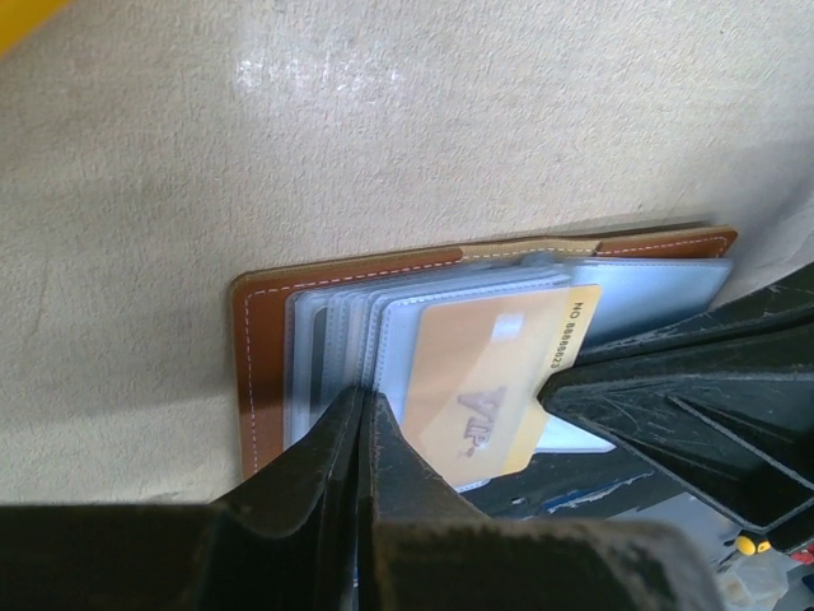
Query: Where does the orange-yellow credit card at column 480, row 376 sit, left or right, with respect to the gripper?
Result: Right, no doubt.
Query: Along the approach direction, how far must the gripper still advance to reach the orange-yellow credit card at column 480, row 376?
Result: I'd say 0.4 in.
